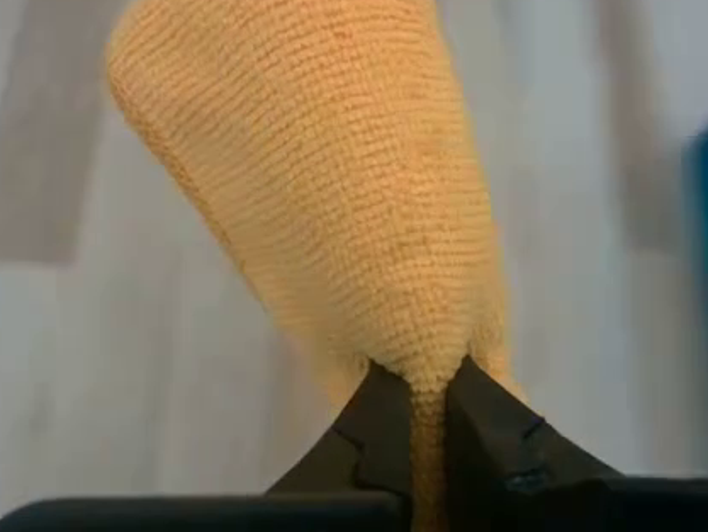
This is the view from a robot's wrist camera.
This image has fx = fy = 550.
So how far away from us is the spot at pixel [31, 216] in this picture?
219 mm
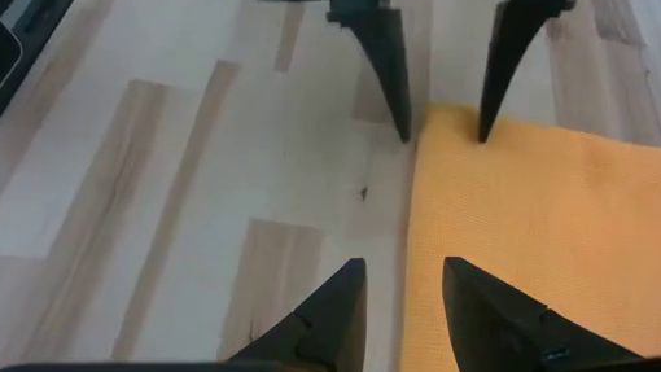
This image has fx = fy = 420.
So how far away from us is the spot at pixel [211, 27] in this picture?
268 mm
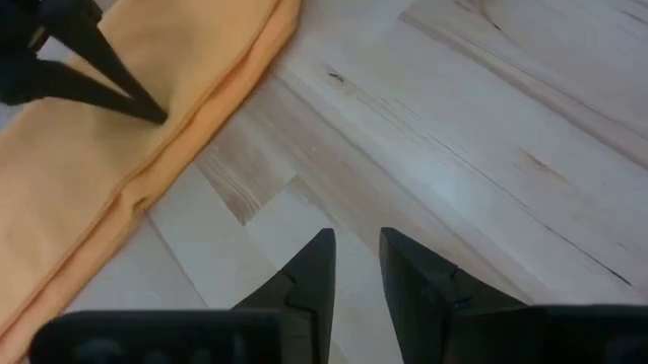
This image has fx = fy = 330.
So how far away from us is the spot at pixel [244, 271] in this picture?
175 mm
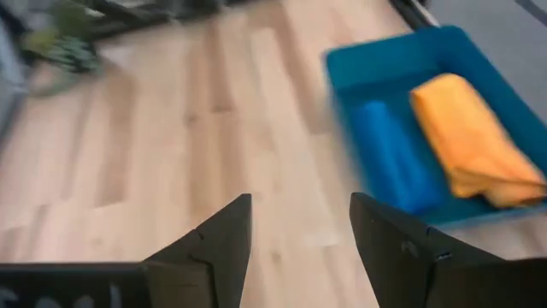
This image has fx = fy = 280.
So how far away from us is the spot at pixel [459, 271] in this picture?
52 mm
